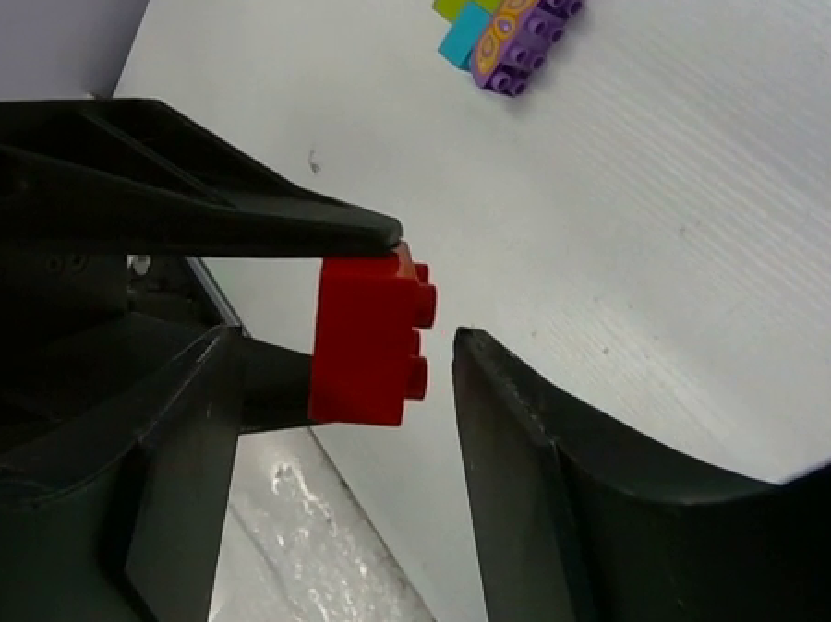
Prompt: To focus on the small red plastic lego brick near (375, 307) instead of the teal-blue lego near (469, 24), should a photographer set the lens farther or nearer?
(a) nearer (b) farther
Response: (a)

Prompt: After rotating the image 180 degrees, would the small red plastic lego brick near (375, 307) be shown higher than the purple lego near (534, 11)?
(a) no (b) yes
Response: (b)

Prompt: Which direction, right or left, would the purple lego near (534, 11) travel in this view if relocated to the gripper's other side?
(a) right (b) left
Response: (b)

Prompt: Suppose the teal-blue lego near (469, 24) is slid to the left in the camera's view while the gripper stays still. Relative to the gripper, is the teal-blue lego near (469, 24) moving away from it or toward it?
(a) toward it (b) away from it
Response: (a)

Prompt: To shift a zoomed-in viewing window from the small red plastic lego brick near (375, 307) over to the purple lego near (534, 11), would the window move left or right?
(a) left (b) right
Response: (b)

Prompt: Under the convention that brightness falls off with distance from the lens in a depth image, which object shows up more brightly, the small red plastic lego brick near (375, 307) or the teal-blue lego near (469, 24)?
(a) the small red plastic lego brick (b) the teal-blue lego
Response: (a)

